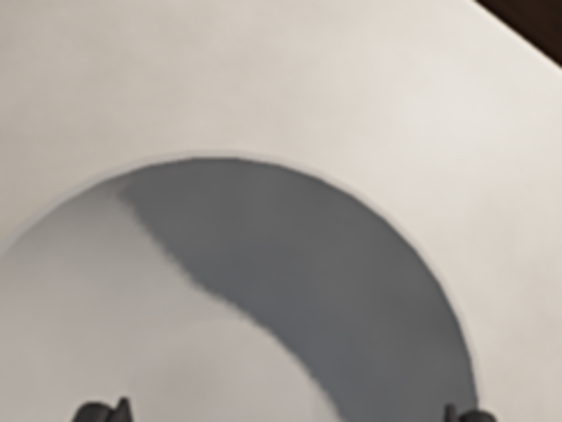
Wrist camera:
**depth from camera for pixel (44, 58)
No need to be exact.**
299 millimetres

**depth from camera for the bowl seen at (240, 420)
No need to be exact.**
262 millimetres

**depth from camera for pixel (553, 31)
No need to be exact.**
639 millimetres

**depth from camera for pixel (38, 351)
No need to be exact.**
241 millimetres

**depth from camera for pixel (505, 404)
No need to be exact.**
296 millimetres

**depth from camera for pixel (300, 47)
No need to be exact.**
334 millimetres

